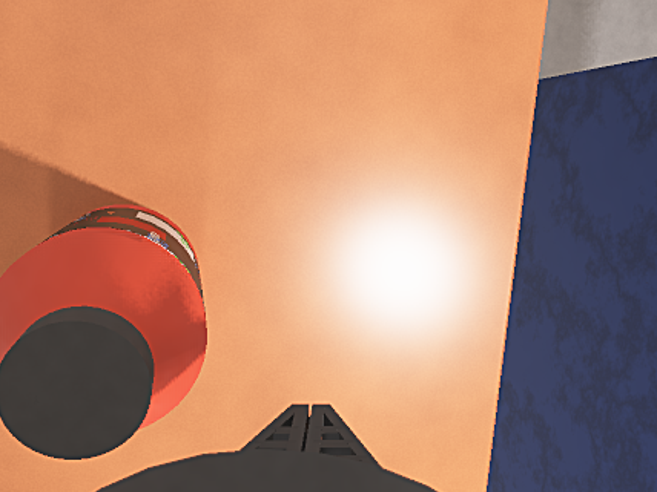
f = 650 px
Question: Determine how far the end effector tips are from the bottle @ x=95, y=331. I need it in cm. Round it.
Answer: 5 cm

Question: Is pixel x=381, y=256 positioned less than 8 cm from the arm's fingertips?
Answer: no

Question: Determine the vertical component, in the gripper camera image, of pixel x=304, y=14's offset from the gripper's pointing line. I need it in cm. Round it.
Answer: up by 10 cm

